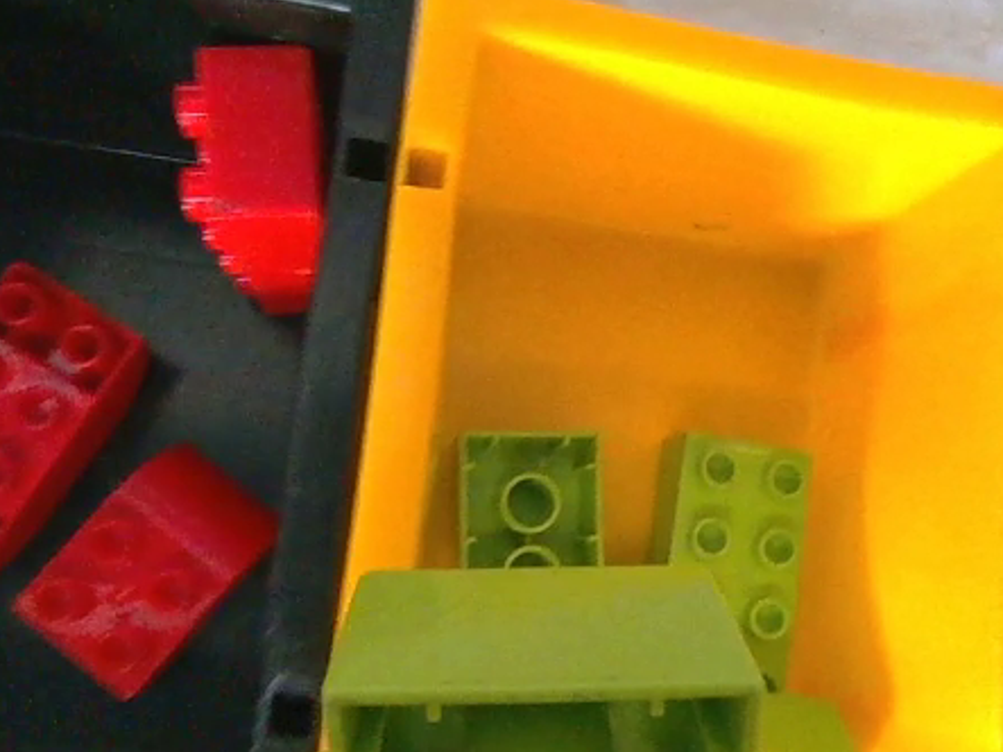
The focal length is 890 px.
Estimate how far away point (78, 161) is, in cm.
21.2
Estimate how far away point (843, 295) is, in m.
0.224
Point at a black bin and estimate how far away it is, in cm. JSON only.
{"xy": [1, 53], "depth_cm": 17.2}
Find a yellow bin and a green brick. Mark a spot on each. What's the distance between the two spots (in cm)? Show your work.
Yellow bin: at (664, 227), depth ≈ 22.2 cm
Green brick: at (730, 494), depth ≈ 20.6 cm
Offset across the image ≈ 6.7 cm
Depth offset = 22.2 - 20.6 = 1.6 cm
Distance = sqrt(offset across the image^2 + depth offset^2) = sqrt(6.7^2 + 1.6^2) = 6.9 cm
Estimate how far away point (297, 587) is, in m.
0.138
